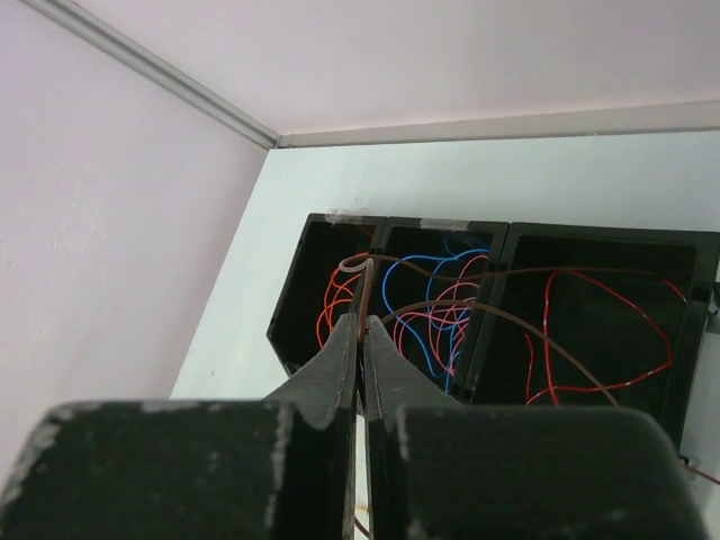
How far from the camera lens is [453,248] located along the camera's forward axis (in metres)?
0.386

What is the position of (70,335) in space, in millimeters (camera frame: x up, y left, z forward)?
(-96, 449, 662)

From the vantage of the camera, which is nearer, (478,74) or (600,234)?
(600,234)

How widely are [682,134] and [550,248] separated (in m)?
0.144

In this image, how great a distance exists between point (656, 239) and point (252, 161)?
27.30 inches

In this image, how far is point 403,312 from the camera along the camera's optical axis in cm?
39.7

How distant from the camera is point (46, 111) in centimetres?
59.2

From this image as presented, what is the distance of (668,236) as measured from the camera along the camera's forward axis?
0.241 metres

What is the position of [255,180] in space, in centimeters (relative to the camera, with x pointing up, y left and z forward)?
(17.1, 20.2, 81.4)

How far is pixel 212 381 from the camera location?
657mm

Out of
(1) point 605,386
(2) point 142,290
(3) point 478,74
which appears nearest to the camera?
(1) point 605,386

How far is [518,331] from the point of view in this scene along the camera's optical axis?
12.45 inches

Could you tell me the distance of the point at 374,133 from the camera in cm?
60.6

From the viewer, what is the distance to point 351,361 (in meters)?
0.099

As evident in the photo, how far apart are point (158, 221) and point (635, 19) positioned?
26.60 inches

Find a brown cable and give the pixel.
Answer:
[365, 296]

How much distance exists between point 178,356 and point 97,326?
144 mm

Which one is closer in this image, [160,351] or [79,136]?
[79,136]
